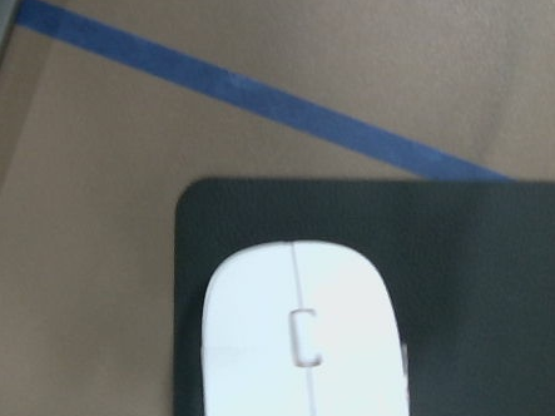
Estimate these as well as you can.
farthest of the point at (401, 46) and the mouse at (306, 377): the point at (401, 46)
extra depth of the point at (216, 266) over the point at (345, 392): 3 cm
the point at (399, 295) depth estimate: 19 cm
